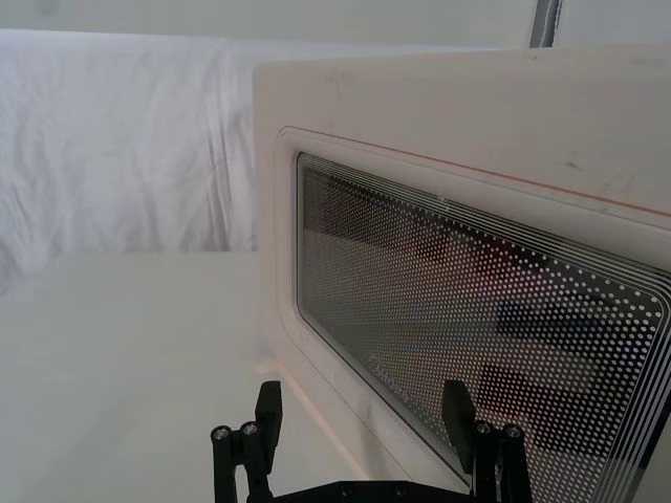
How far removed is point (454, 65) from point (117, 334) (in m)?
0.399

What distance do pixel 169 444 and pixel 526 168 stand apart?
291 millimetres

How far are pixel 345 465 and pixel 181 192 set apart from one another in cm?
50.9

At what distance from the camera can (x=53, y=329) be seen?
0.418 m

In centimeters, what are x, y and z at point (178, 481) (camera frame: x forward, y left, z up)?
(26.7, 10.3, -14.8)

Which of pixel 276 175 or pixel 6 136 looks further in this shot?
pixel 6 136

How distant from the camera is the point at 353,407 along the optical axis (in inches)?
10.54

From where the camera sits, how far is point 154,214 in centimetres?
66.2

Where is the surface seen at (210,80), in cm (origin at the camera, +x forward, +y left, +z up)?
(59.9, 18.6, 25.1)

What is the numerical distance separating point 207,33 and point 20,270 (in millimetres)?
516

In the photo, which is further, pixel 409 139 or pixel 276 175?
pixel 276 175

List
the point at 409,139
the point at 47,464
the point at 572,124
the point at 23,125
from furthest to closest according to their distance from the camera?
the point at 23,125 → the point at 47,464 → the point at 409,139 → the point at 572,124

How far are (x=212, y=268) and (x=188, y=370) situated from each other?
0.709ft

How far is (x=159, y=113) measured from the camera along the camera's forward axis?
0.606 metres

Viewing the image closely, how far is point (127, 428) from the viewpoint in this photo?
0.306m

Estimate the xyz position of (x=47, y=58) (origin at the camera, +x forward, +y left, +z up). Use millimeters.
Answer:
(569, 402, 270)

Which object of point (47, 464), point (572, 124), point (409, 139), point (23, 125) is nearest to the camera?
point (572, 124)

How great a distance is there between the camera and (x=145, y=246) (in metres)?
0.678

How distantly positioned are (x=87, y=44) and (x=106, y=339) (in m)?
0.426

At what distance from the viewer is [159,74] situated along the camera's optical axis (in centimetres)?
58.9

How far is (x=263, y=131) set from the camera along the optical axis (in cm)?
29.8

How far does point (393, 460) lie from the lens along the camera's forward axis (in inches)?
9.36

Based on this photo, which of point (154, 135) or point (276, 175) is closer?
point (276, 175)
